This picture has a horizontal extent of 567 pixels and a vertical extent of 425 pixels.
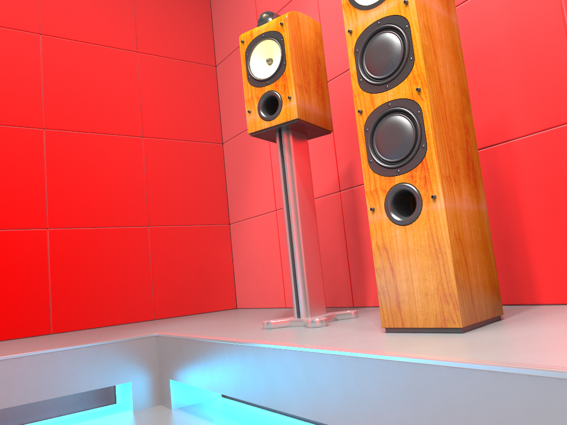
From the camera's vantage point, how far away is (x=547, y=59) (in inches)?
55.7

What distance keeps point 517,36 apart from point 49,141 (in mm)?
2107

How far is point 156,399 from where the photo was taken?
5.71 ft

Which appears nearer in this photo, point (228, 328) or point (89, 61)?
point (228, 328)

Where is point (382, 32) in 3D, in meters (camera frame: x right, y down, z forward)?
(0.24, -0.44, 1.20)

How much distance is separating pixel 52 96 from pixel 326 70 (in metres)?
1.39

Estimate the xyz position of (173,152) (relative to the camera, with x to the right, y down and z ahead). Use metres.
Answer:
(-0.63, -0.34, 2.81)

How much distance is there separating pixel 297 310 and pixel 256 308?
1.19m

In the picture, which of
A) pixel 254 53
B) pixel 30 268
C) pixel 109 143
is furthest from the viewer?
pixel 109 143

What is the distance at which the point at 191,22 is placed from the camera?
119 inches

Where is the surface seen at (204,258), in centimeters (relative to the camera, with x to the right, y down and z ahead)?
(-46, 26, 281)

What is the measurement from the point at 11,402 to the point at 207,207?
61.6 inches

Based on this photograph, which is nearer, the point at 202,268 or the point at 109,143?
the point at 109,143

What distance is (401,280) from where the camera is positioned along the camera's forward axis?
3.76 feet

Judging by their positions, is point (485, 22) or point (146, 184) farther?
point (146, 184)

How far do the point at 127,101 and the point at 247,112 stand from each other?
1312mm

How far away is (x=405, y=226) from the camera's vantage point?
114 cm

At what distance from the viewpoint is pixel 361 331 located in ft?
4.13

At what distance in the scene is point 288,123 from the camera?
5.13ft

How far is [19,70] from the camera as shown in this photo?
2413 millimetres

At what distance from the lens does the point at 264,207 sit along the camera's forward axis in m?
2.63

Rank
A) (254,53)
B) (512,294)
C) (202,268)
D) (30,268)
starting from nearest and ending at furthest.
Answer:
1. (512,294)
2. (254,53)
3. (30,268)
4. (202,268)

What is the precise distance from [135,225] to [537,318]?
6.63 ft
